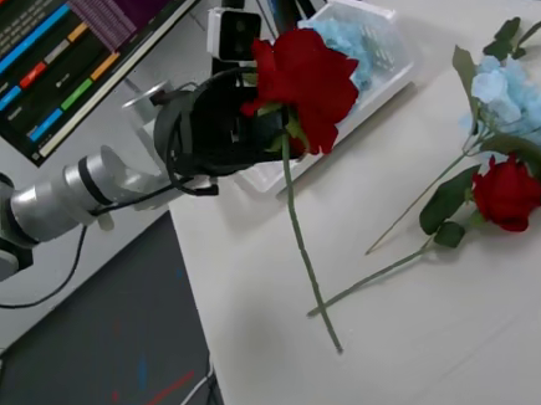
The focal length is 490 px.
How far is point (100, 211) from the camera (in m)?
0.588
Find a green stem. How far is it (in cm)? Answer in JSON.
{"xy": [462, 157], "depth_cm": 63.0}
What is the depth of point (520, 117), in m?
0.489
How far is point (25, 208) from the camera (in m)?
0.575
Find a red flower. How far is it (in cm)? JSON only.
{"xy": [508, 195], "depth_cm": 50.1}
